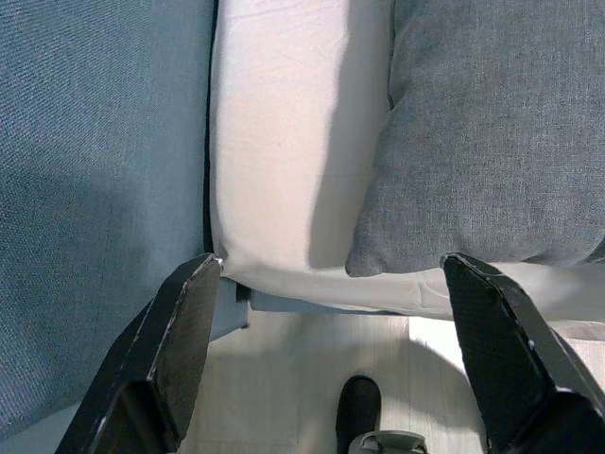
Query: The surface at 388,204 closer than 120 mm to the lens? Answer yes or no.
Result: No
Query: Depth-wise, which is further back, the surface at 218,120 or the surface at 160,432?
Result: The surface at 218,120
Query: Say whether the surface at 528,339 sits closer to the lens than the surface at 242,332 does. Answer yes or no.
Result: Yes
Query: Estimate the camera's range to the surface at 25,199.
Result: Approximately 144 mm
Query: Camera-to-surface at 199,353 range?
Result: Approximately 93 mm
